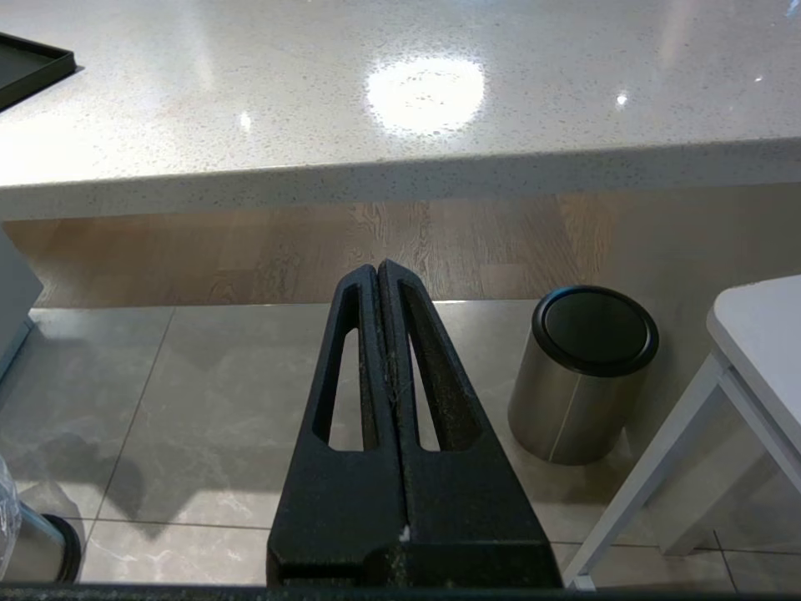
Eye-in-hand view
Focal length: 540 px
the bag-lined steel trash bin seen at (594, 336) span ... 35 cm
